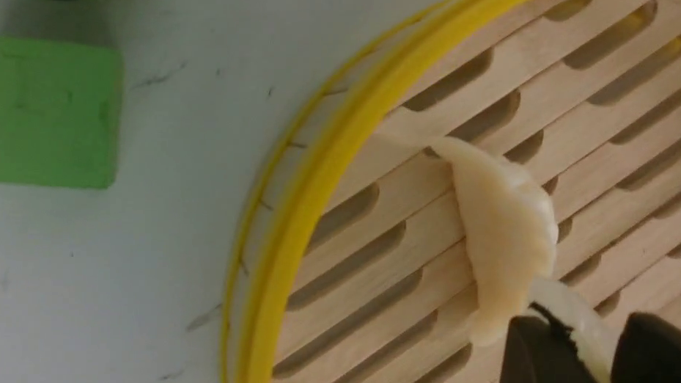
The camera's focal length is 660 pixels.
Distance, the spot at pixel (165, 48) to the spot at pixel (614, 136)?
[1] 4.1 cm
[2] 14.1 cm
[3] 7.6 cm
[4] 2.2 cm
[2] 14.1 cm
Guess how far the spot at pixel (165, 48) is from the lens.
[1] 9.8 cm
[2] 20.6 cm
[2] 20.6 cm
Checking: how far is the spot at pixel (300, 302) from my camera right now?
[1] 30.8 cm
[2] 18.3 cm
[3] 10.9 cm
[4] 51.8 cm
[2] 18.3 cm
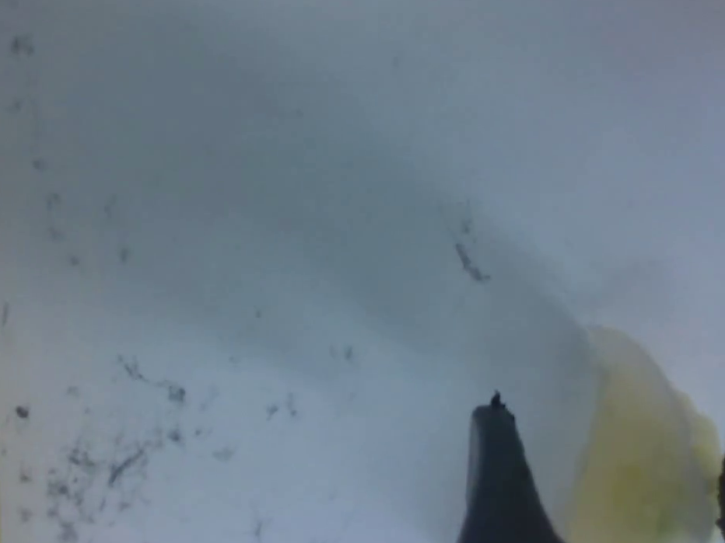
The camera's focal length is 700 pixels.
Distance, the spot at pixel (235, 411) to the spot at pixel (189, 448)?
1.4 cm
Guess how far the spot at pixel (344, 443) is from the lens.
[1] 23.2 cm
[2] 14.6 cm
[2] 14.6 cm
Checking: how far is the spot at pixel (99, 304) from my camera right now?
[1] 14.6 cm
[2] 7.6 cm
[3] 2.1 cm
[4] 4.0 cm
[1] 14.6 cm
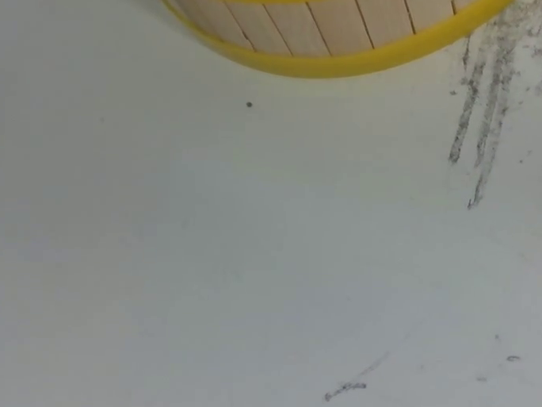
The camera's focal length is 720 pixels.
Distance, the spot at pixel (70, 249) to the spot at pixel (233, 239)?
[1] 4.0 cm
[2] 7.9 cm
[2] 7.9 cm
Guess how far the spot at pixel (385, 380) is from the lens.
[1] 3.2 cm
[2] 6.4 cm
[3] 26.2 cm
[4] 13.0 cm
[3] 26.2 cm
Checking: how far is the spot at pixel (233, 239) from my camera right now?
[1] 16.4 cm
[2] 59.0 cm
[3] 31.1 cm
[4] 8.6 cm
[3] 31.1 cm
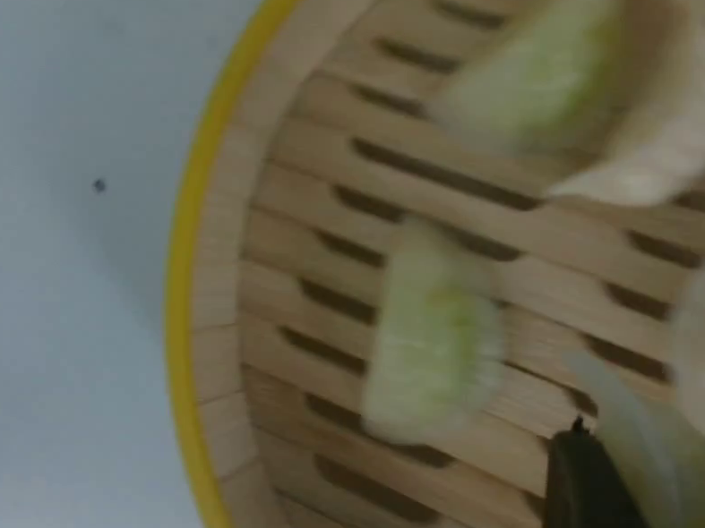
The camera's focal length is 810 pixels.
Distance, the spot at pixel (58, 426) to the spot at pixel (242, 512)?
[1] 3.4 cm
[2] 6.1 cm
[3] 10.7 cm
[3] 10.7 cm
Guess how far the spot at pixel (349, 74) is from the lens.
[1] 22.0 cm
[2] 47.0 cm
[1] 22.0 cm
Checking: how far is the spot at pixel (93, 228) from my camera right now?
[1] 91.6 cm
[2] 27.6 cm
[3] 50.3 cm
[2] 27.6 cm
